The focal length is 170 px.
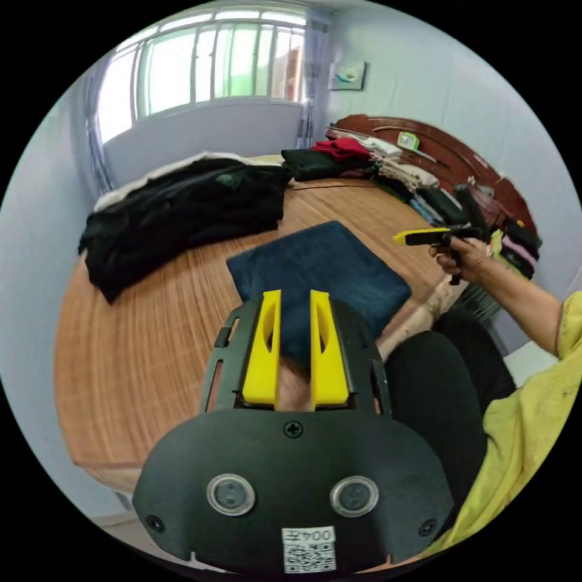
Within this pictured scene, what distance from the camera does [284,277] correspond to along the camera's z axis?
425 millimetres

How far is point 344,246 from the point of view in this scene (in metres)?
0.510

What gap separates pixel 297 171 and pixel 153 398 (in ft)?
4.550

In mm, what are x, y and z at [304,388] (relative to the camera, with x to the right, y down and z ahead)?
(24, 195, 338)

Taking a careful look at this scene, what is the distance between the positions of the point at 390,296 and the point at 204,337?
19.39 inches

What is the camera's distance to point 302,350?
31.9 cm

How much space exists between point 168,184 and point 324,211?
34.14 inches

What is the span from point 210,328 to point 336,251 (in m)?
0.413

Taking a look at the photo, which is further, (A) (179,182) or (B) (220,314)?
(A) (179,182)

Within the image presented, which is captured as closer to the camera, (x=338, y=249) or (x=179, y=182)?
(x=338, y=249)

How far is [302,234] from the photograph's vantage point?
0.504 metres

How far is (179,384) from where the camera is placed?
319 mm

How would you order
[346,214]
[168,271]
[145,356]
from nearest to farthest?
1. [145,356]
2. [168,271]
3. [346,214]

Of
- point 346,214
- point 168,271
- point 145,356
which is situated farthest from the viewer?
point 346,214

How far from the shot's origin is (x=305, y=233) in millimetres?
506

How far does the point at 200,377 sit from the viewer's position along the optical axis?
33.5 centimetres

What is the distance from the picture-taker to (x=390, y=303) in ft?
1.306

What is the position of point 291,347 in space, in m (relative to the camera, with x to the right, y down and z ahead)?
(-0.003, 0.096, 0.321)

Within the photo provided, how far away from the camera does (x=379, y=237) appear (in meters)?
0.707

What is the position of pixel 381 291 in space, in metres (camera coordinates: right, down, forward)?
(0.235, -0.016, 0.421)

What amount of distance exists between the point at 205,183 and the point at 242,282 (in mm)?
505

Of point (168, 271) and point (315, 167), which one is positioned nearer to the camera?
point (168, 271)

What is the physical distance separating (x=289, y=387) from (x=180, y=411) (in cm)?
25.8
